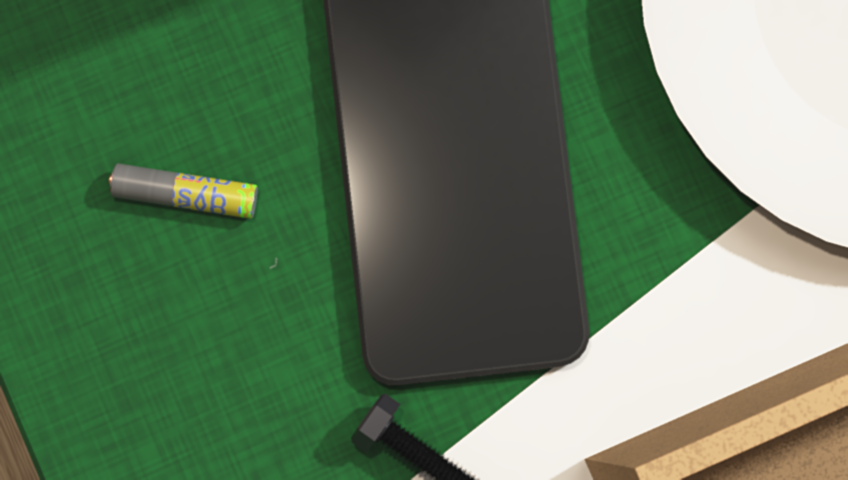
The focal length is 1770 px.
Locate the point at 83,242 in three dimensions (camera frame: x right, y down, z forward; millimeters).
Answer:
(-106, 1, 550)

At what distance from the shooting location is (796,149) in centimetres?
54.4

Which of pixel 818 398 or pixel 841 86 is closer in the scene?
pixel 818 398

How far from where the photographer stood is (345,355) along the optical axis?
1.795 feet

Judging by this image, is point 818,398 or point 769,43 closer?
point 818,398

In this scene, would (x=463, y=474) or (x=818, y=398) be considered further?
(x=463, y=474)

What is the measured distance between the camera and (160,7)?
21.96 inches

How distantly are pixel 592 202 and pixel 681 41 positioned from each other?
0.186 feet

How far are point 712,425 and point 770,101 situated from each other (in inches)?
5.32

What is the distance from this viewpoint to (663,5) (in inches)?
21.39

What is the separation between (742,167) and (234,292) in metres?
0.16

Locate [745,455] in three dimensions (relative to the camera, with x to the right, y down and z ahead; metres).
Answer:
(0.098, 0.066, 0.542)

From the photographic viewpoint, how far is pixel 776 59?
1.817ft

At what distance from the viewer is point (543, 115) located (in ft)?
1.79

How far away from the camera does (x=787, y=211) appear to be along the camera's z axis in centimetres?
53.6

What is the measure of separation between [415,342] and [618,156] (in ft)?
0.29

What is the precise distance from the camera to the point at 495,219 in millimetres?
543
